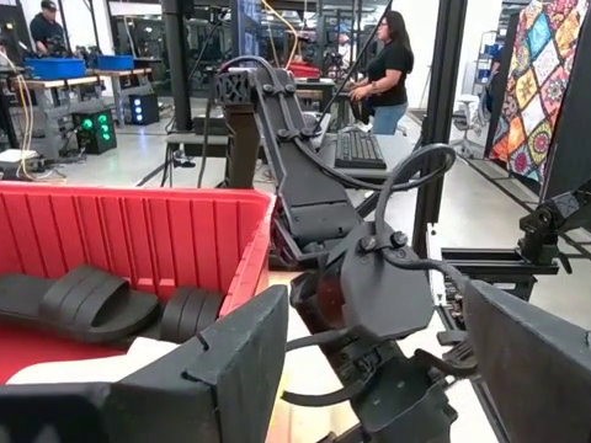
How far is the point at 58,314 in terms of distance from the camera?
1.729 feet

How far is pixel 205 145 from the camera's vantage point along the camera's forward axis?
3.843 ft

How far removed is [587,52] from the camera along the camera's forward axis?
2.81 meters

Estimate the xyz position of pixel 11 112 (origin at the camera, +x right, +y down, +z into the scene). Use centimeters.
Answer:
(-280.5, -108.4, 425.4)

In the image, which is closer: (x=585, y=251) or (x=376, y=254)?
(x=376, y=254)

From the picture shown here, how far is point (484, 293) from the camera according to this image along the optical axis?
90mm

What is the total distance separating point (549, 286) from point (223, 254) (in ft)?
8.28

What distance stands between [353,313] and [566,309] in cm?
250.8

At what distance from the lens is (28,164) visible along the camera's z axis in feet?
13.28

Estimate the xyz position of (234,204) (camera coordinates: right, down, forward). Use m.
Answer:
(-0.082, -0.023, 0.559)

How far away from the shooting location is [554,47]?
3.19m

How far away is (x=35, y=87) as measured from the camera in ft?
13.68

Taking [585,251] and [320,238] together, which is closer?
[320,238]

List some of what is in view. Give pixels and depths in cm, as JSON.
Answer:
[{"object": "keyboard", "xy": [358, 149], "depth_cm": 131.7}]

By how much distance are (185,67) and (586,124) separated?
10.003 feet

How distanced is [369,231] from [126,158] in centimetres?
478.1

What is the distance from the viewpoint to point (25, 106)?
414.7 centimetres

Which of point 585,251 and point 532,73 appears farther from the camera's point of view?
point 532,73
